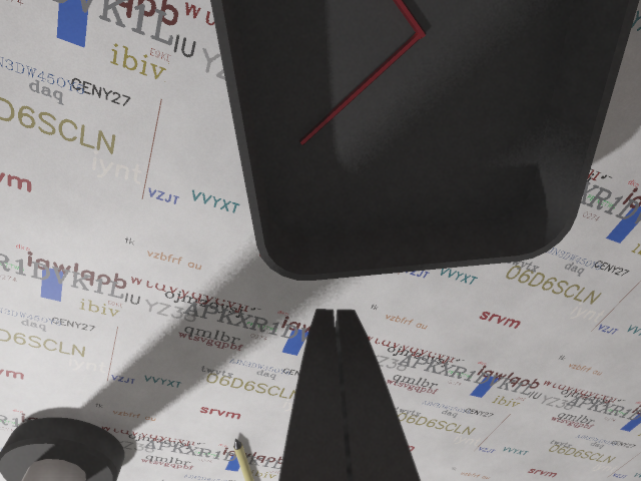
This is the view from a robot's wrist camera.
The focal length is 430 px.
[INFO] viewer distance to the tray near (x=422, y=132): 8.7 inches
[INFO] farther item, the hex key near (x=376, y=73) vs point (x=287, y=184): point (x=287, y=184)
[INFO] Distance (the tray near (x=422, y=132), the hex key near (x=376, y=73)): 1.6 inches
[INFO] estimated depth of the pen near (x=242, y=460): 14.4 inches
[INFO] relative depth point (x=617, y=441) wrt point (x=392, y=145): 6.7 inches
[INFO] point (x=243, y=111) depth value: 7.1 inches
[INFO] point-to-point distance point (x=392, y=145)–point (x=617, y=441): 14.7 inches
[INFO] camera range to point (x=548, y=334): 12.3 inches
